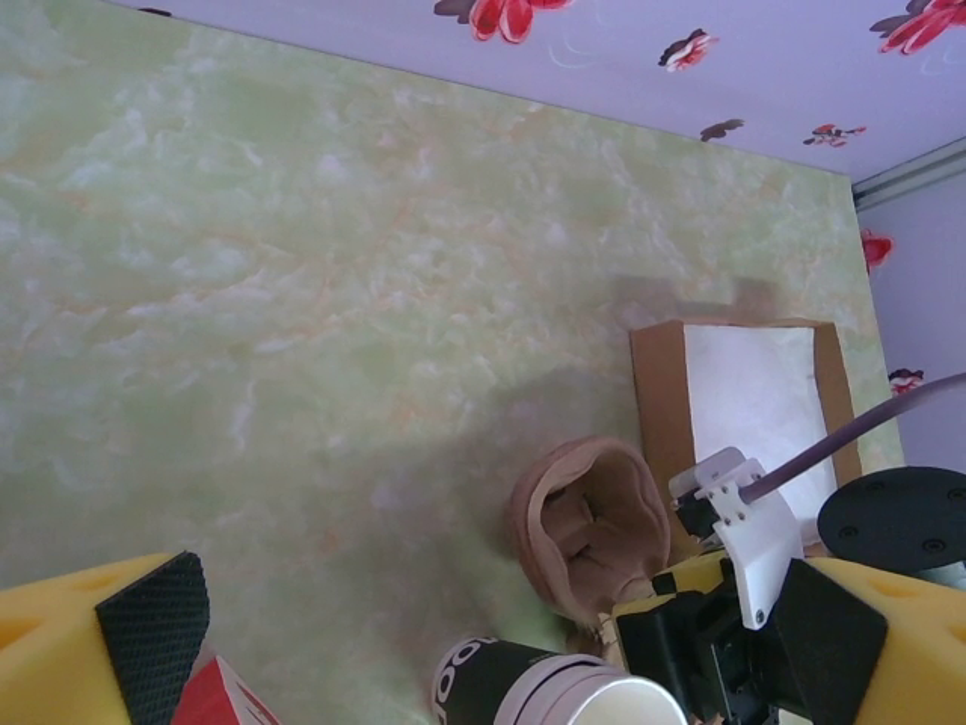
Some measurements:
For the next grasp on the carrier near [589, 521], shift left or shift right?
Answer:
right
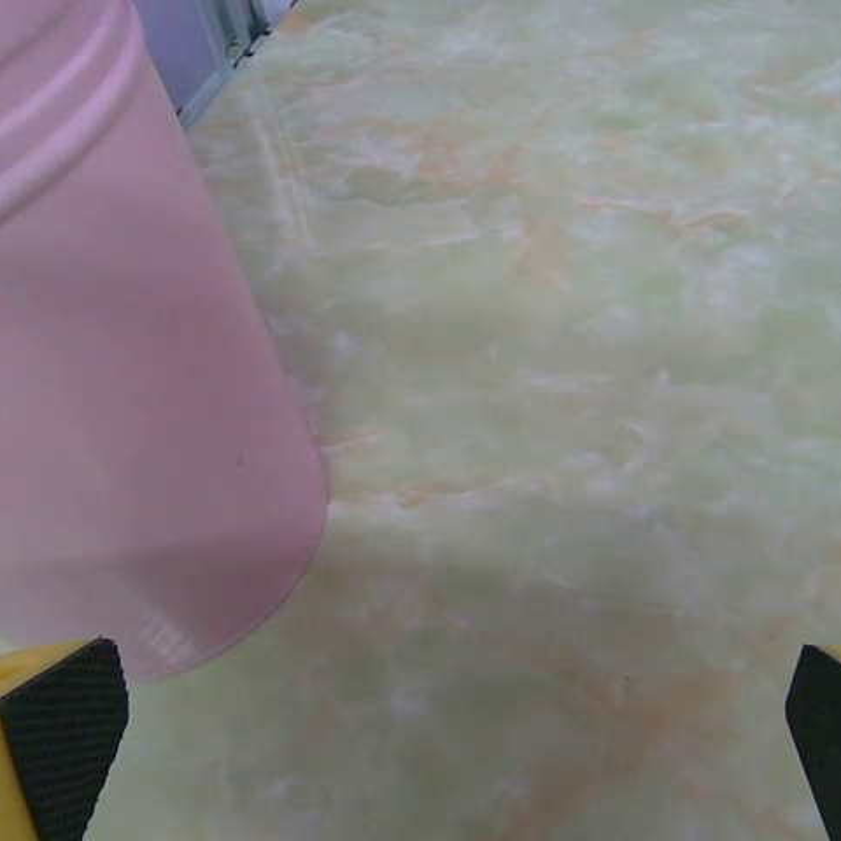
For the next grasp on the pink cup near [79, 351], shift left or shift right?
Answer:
left
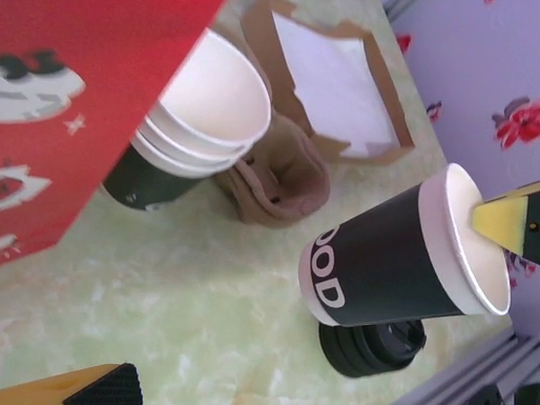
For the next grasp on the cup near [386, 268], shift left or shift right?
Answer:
right
